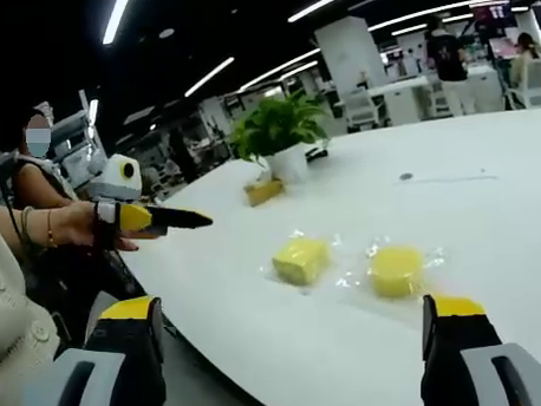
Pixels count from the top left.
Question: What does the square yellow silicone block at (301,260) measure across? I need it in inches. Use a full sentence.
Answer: The square yellow silicone block at (301,260) measures 3.9 in across.

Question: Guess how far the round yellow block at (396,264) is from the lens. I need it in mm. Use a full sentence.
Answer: The round yellow block at (396,264) sits 314 mm from the camera.

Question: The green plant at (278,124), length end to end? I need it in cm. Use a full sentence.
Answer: End to end, the green plant at (278,124) spans about 34.5 cm.

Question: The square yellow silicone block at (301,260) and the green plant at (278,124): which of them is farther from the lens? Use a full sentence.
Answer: In terms of distance to the camera, between the square yellow silicone block at (301,260) and the green plant at (278,124) the larger belongs to the green plant.

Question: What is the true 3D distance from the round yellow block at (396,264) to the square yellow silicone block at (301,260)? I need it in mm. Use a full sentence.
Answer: As the crow flies, the round yellow block at (396,264) to the square yellow silicone block at (301,260) is 162 mm.

